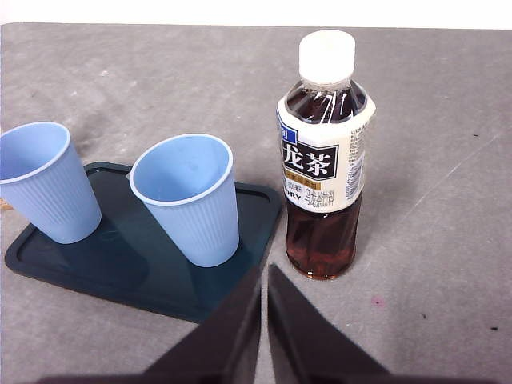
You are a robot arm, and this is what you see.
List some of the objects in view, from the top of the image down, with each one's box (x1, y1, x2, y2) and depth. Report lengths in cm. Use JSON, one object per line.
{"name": "light blue cup", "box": [0, 122, 102, 244], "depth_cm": 30.6}
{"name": "light blue cup", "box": [130, 134, 239, 267], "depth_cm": 33.7}
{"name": "black tray", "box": [5, 162, 281, 322], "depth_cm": 35.8}

